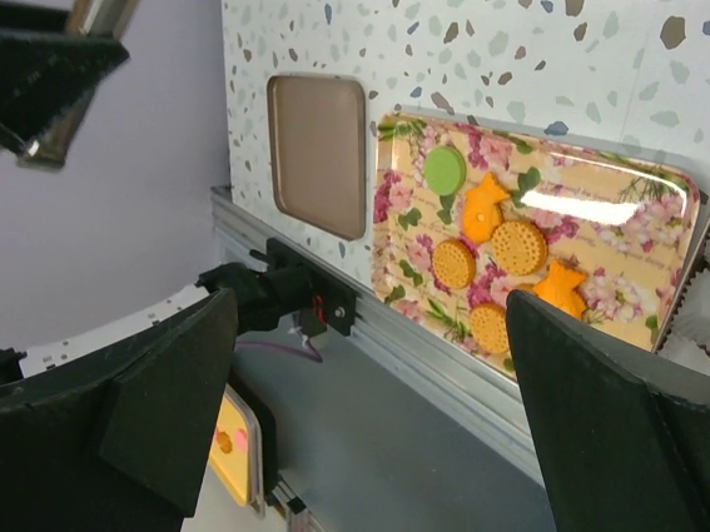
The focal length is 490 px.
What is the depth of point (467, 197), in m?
0.429
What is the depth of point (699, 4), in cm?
29.0
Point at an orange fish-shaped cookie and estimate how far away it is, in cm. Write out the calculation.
Location: (481, 218)
Opposite edges: (476, 242), (493, 172)
Apparent size = √((493 - 476)² + (242 - 172)²) = 72 px
Actual size ≈ 6.1 cm
Distance = focal length × actual size / apparent size = 490 × 6.1 / 72 = 41.5 cm
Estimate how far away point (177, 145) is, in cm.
79.3
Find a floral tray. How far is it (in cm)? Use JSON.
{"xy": [614, 215], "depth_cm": 35.4}
